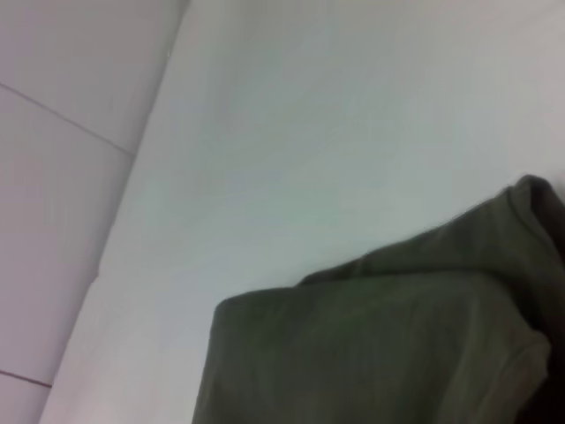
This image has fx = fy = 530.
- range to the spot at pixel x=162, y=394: 0.466 meters
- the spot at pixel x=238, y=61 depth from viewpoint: 0.676 meters
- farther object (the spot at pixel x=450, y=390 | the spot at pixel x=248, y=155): The spot at pixel x=248, y=155
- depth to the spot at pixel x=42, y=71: 0.842 meters
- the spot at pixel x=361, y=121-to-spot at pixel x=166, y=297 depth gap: 0.155 meters
